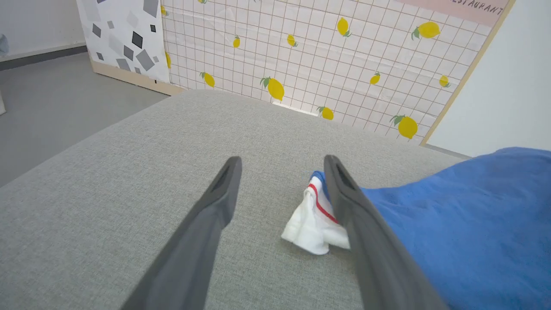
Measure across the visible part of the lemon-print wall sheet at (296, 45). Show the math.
Real size ≈ 121.8 cm
Opposite edges: (165, 14), (458, 85)
Apparent size = √((458 - 165)² + (85 - 14)²) = 301 px
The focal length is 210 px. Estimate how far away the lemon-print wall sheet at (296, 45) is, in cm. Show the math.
Depth = focal length × real size / apparent size = 210 × 121.8 / 301 = 85.0 cm
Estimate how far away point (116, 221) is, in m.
0.194
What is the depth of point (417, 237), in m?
0.200
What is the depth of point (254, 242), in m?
0.194
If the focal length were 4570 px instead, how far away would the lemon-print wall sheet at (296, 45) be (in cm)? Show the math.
Depth = focal length × real size / apparent size = 4570 × 121.8 / 301 = 1849.3 cm
